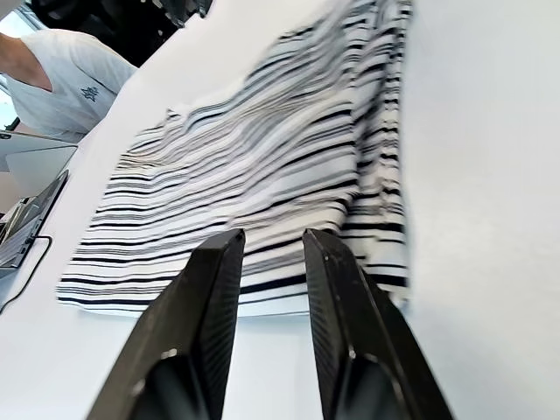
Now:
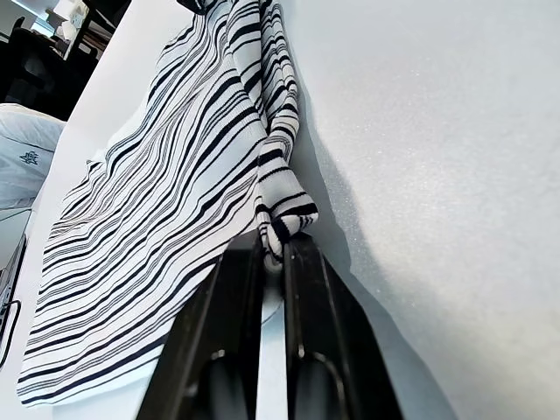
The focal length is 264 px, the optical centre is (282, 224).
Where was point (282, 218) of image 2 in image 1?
moved
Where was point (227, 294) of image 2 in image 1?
on the gripper
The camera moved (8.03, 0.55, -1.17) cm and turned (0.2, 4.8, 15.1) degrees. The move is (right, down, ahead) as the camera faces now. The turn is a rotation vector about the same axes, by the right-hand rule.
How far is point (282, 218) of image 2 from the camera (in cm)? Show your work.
Same point in image 1: it moved, so can't triangulate
Depth by eye ≈ 9.1 cm
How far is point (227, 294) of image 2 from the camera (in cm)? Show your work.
Same point in image 1: it moves with the camera, so can't triangulate
Depth by eye ≈ 6.3 cm
